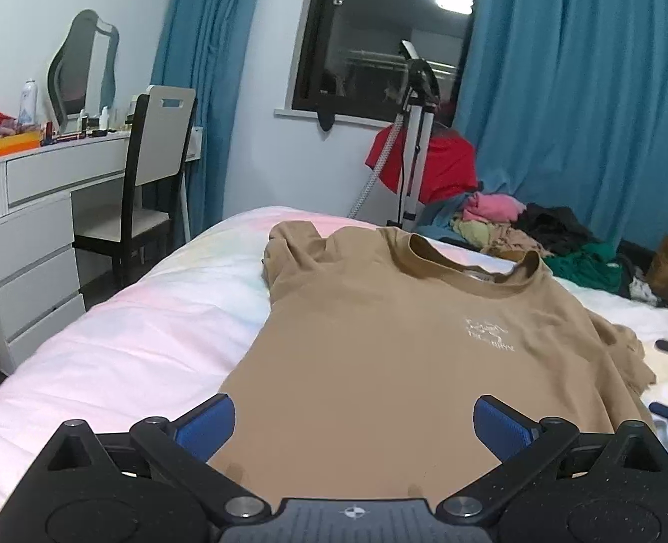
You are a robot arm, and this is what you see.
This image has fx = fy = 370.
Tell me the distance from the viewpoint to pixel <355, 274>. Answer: 464 millimetres
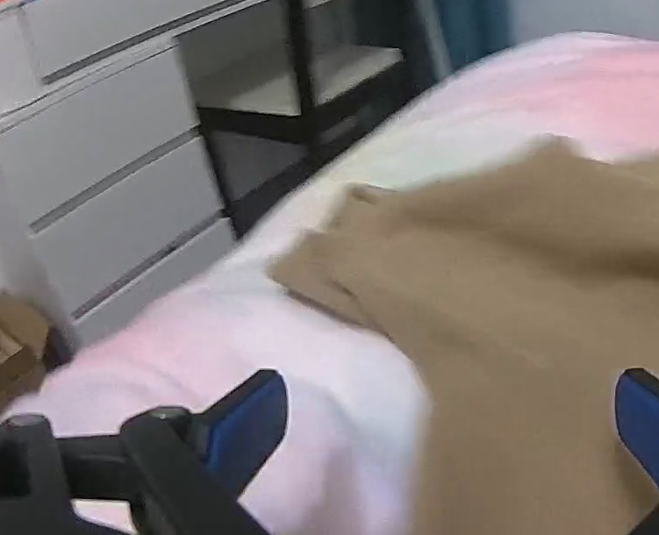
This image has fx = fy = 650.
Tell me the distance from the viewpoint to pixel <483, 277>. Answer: 234 millimetres
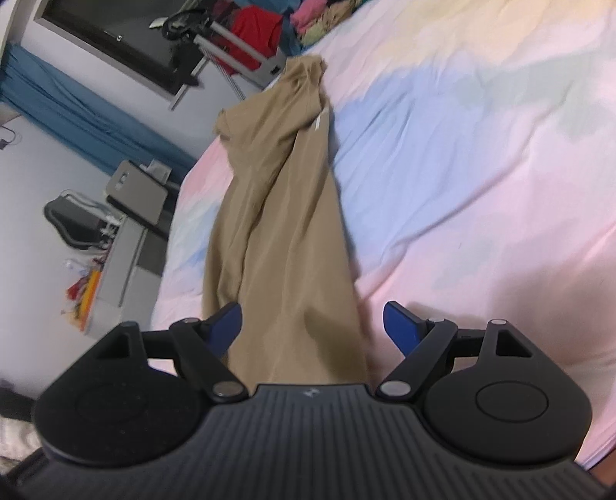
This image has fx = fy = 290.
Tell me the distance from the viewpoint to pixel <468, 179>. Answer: 181 millimetres
